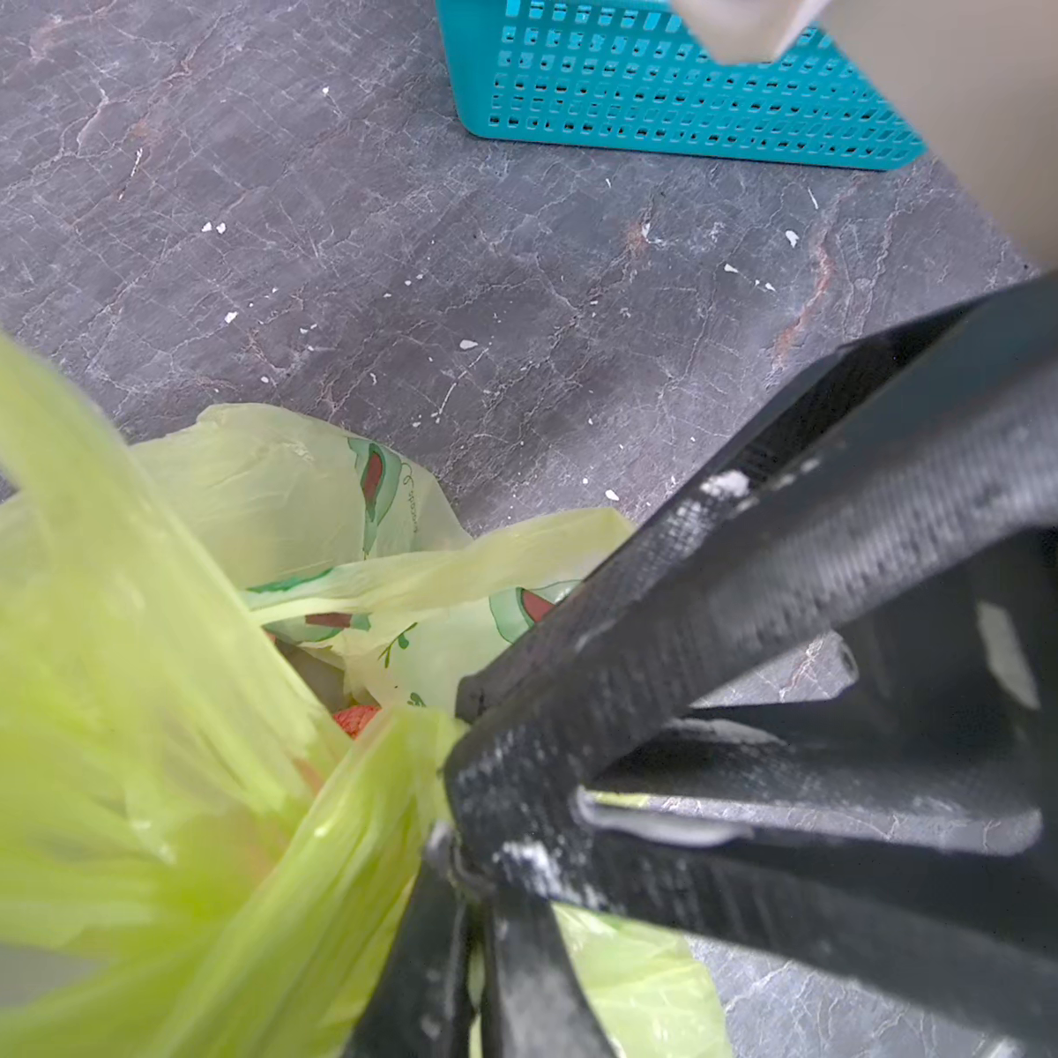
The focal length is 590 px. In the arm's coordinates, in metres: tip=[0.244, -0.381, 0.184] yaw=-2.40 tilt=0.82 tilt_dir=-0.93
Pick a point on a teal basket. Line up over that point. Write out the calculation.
Teal basket: pixel (586, 75)
Where the gripper would land: (435, 774)
Offset right in the picture ≈ 0.068 m
Offset up in the picture ≈ 0.309 m
Picture right, in the arm's axes = (cos(yaw), sin(yaw)) = (cos(-2.40), sin(-2.40)) = (-0.737, -0.675)
Picture up, in the arm's axes = (-sin(yaw), cos(yaw)) = (0.675, -0.737)
Move = offset right × picture right + offset up × picture up = 0.068 × (-0.737, -0.675) + 0.309 × (0.675, -0.737) = (0.158, -0.274) m
New position = tip + move = (0.244, -0.381) + (0.158, -0.274) = (0.402, -0.655) m
Distance to move = √(0.158² + (-0.274)²) = 0.316 m
Lined up to begin with (within 0.02 m)? 0.316 ≥ 0.02, so no
